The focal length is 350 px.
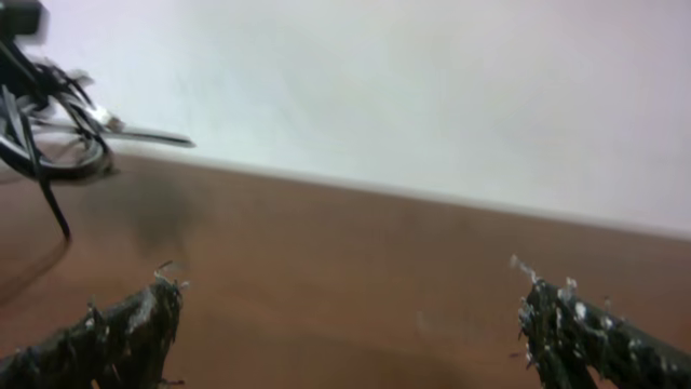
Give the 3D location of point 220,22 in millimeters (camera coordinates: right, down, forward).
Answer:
(-198, -278, 566)

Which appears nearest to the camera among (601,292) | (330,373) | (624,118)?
(330,373)

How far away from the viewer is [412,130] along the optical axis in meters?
0.58

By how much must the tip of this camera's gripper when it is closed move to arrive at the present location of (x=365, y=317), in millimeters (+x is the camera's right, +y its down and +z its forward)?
(24, 92, 262)

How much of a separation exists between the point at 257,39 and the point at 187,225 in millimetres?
315

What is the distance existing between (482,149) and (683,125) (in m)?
0.28

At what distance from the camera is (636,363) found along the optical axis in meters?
0.06

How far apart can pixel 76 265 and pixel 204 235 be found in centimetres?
14.1

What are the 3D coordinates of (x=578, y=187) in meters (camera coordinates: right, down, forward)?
(0.390, -0.009, 0.574)

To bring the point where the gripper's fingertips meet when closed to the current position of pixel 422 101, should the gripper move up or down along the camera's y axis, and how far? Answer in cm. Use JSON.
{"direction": "up", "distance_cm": 18.2}

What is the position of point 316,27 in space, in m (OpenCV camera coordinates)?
(-0.040, -0.258, 0.546)

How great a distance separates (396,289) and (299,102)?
35.4 centimetres

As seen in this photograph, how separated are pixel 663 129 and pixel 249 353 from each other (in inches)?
25.46

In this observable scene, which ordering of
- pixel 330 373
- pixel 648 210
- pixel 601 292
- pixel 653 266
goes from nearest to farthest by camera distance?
pixel 330 373, pixel 601 292, pixel 653 266, pixel 648 210

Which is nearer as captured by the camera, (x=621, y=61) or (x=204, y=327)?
(x=204, y=327)

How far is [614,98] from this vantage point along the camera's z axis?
1.692 ft

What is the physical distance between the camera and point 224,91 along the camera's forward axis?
61.0 cm

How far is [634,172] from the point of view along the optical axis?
550 millimetres

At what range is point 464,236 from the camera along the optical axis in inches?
20.51

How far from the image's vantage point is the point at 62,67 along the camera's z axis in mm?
645

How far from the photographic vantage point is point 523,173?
580 millimetres

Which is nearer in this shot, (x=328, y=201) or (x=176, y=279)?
(x=176, y=279)

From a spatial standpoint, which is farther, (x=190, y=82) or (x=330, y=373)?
(x=190, y=82)

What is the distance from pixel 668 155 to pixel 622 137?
2.94 inches

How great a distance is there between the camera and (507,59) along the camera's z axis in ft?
1.70

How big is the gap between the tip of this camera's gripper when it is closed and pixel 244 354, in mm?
251

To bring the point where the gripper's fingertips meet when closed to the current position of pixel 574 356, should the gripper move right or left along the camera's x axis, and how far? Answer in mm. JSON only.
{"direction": "right", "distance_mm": 54}
